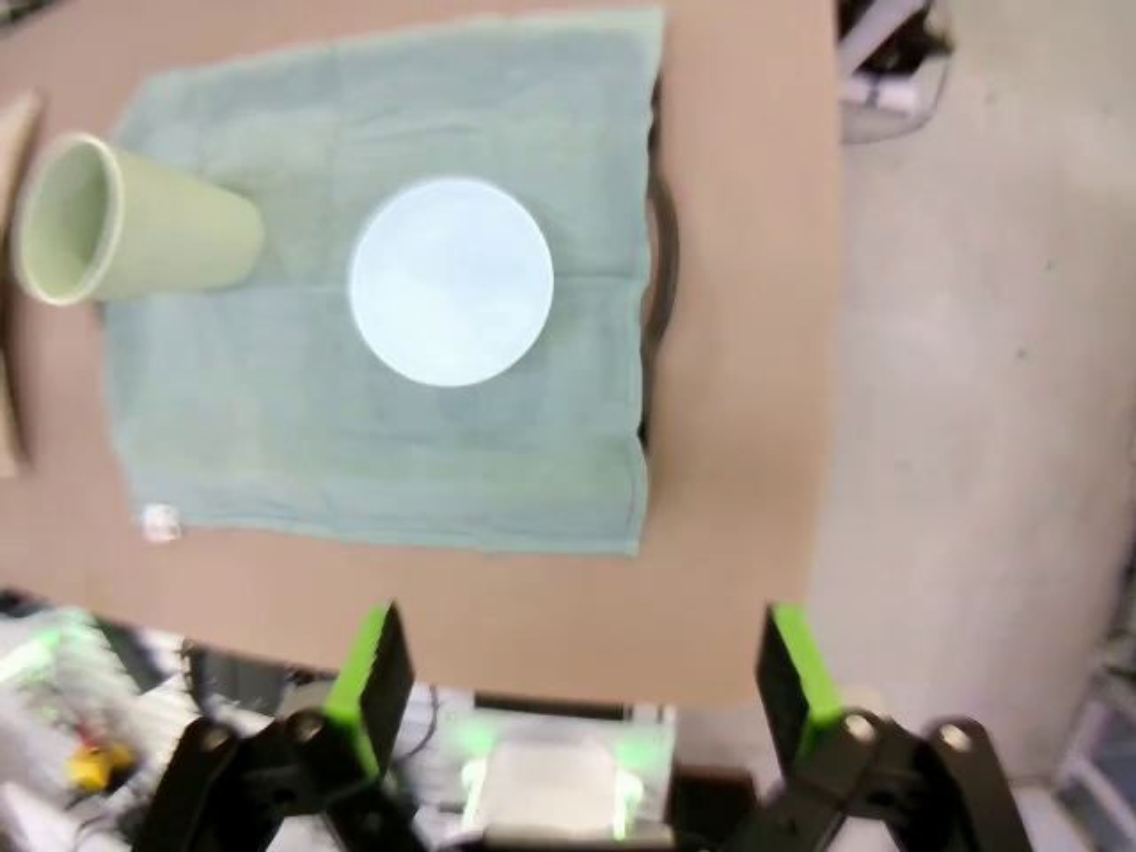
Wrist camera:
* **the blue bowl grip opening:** 11.5 cm
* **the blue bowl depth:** 33.8 cm
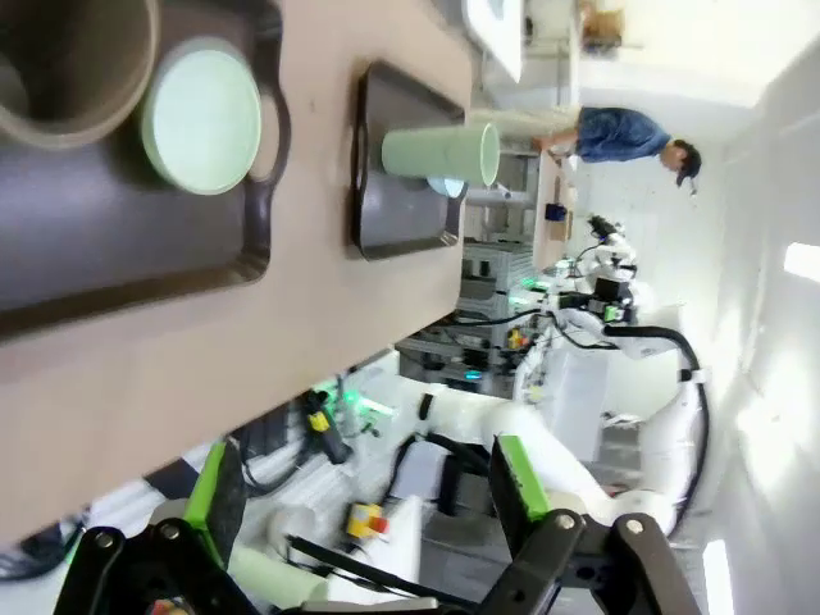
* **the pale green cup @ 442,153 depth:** 60.9 cm
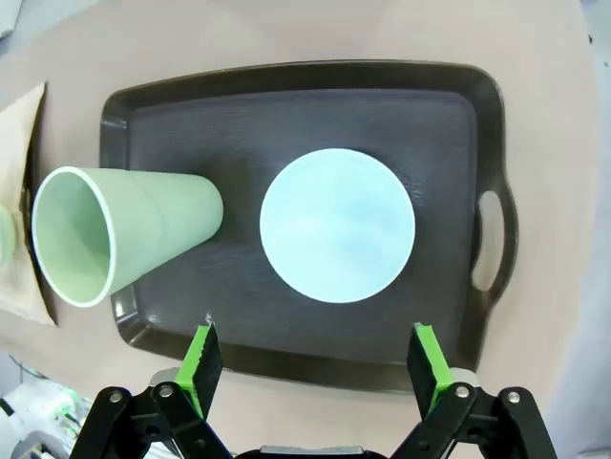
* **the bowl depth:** 25.7 cm
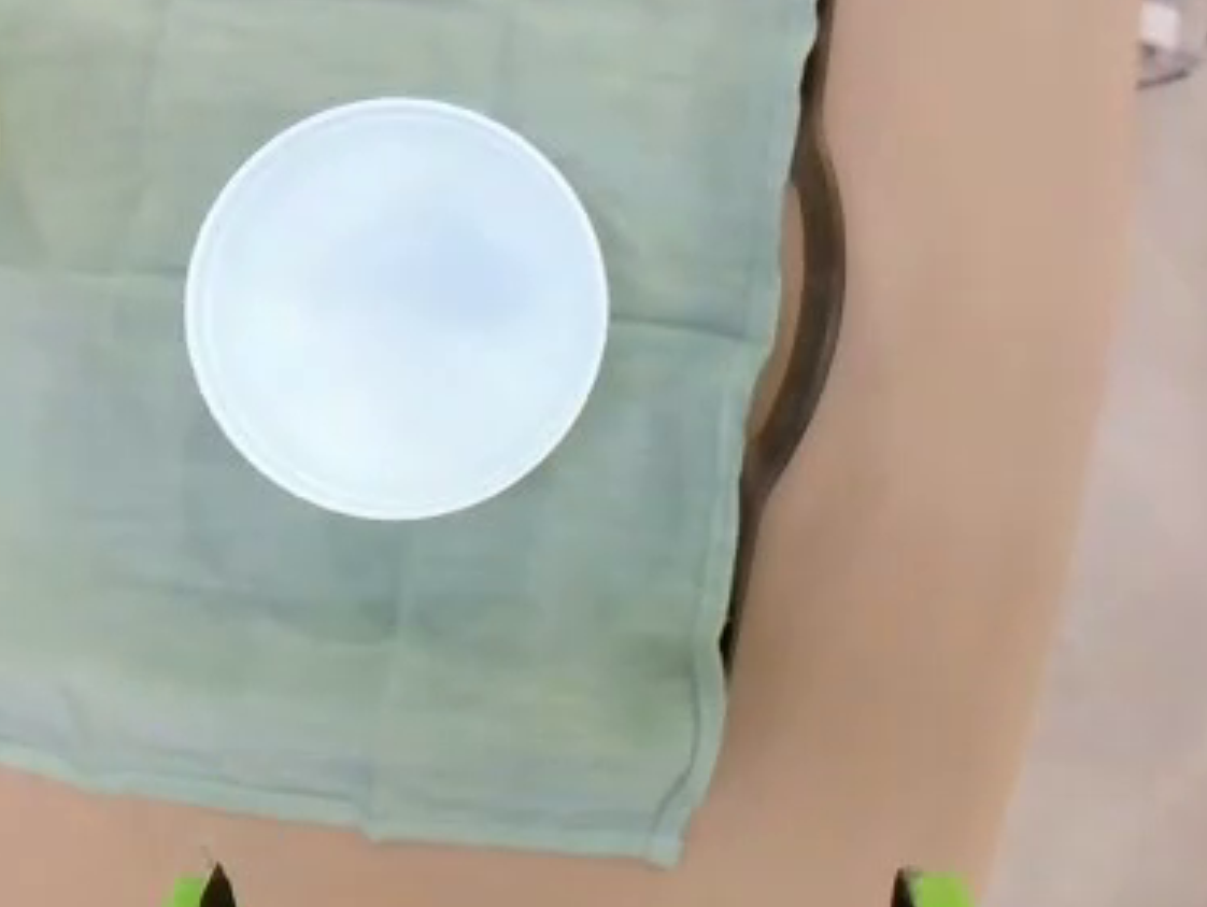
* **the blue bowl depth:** 30.6 cm
